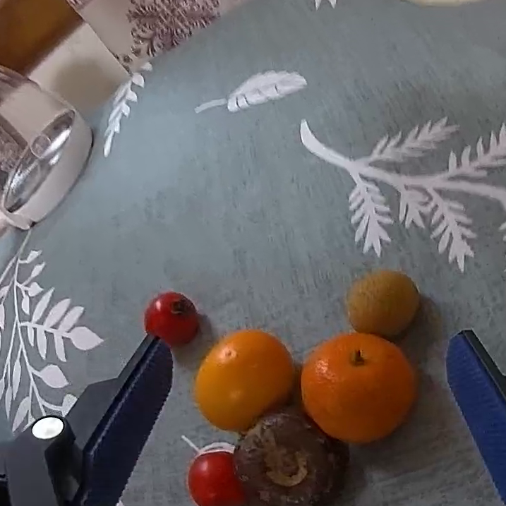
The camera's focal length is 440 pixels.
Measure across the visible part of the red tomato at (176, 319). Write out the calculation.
True size: about 2.9 cm
Edge pixels: (148, 305), (197, 331)
Size in pixels = sqrt((197 - 148)^2 + (331 - 305)^2) = 55 px
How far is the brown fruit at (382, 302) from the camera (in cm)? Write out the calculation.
True size: about 2.7 cm
Edge pixels: (347, 295), (417, 310)
Size in pixels = sqrt((417 - 347)^2 + (310 - 295)^2) = 72 px
Depth = focal length * true size / size in pixels = 440 * 2.7 / 72 = 16.5 cm
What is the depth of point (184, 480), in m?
0.174
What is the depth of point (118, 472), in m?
0.072
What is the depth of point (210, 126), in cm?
32.8
